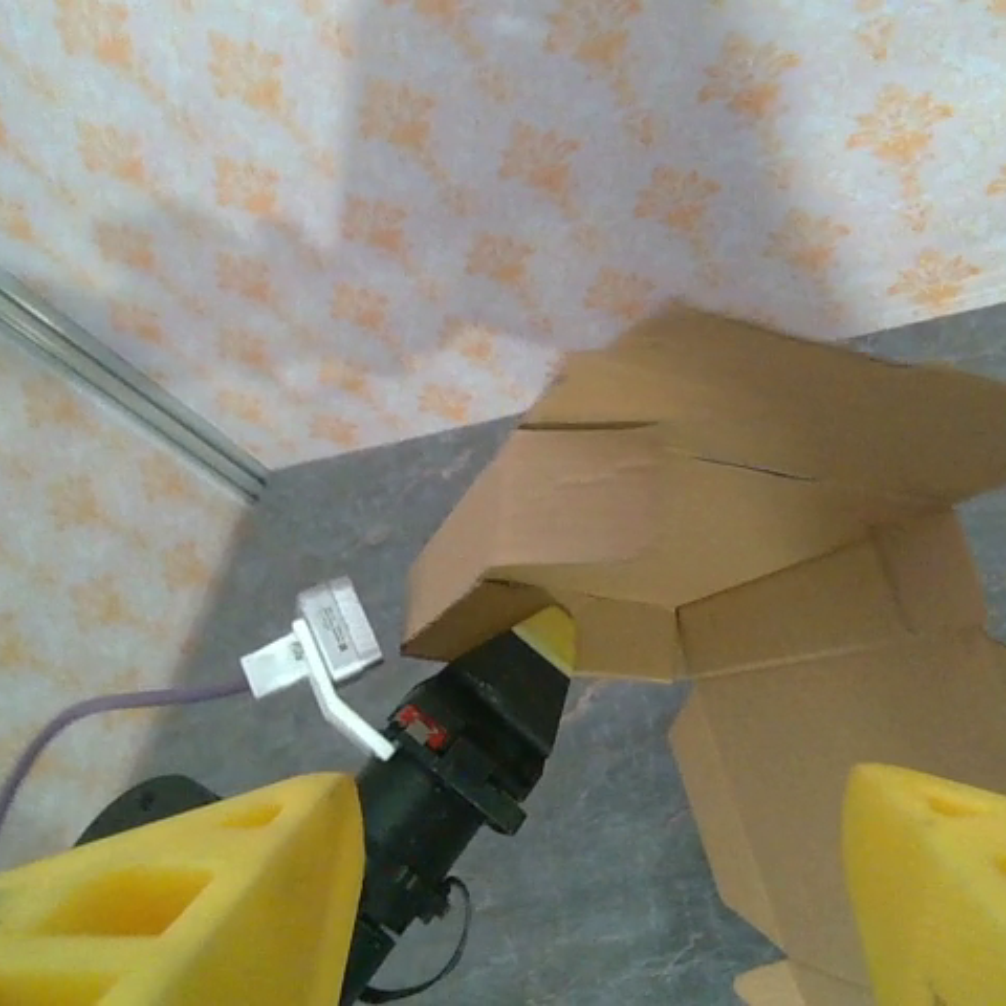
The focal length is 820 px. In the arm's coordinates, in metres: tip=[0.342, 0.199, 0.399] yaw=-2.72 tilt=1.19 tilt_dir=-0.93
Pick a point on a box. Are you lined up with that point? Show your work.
Box: pixel (795, 506)
Spot straight below the gripper: below the image
Offset right in the image ~ 0.003 m
Offset up in the image ~ 0.130 m
Image right, in the arm's axes = (cos(yaw), sin(yaw)) = (cos(-2.72), sin(-2.72)) = (-0.912, -0.409)
Image up, in the arm's axes = (-sin(yaw), cos(yaw)) = (0.409, -0.912)
Move = offset right * image right + offset up * image up = 0.003 * (-0.912, -0.409) + 0.130 * (0.409, -0.912) = (0.050, -0.120) m
New position = tip + move = (0.342, 0.199) + (0.050, -0.120) = (0.392, 0.079) m
Distance to move = sqrt(0.050**2 + (-0.120)**2) = 0.130 m
Lined up (within 0.02 m)? 0.130 >= 0.02, so no
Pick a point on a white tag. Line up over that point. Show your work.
White tag: pixel (323, 640)
Spot straight below the gripper: below the image
Offset right in the image ~ -0.197 m
Offset up in the image ~ 0.135 m
Image right, in the arm's axes = (cos(yaw), sin(yaw)) = (cos(-2.72), sin(-2.72)) = (-0.912, -0.409)
Image up, in the arm's axes = (-sin(yaw), cos(yaw)) = (0.409, -0.912)
Move = offset right * image right + offset up * image up = -0.197 * (-0.912, -0.409) + 0.135 * (0.409, -0.912) = (0.235, -0.043) m
New position = tip + move = (0.342, 0.199) + (0.235, -0.043) = (0.577, 0.156) m
Distance to move = sqrt(0.235**2 + (-0.043)**2) = 0.239 m
Lined up to begin with (within 0.02 m)? 0.239 >= 0.02, so no
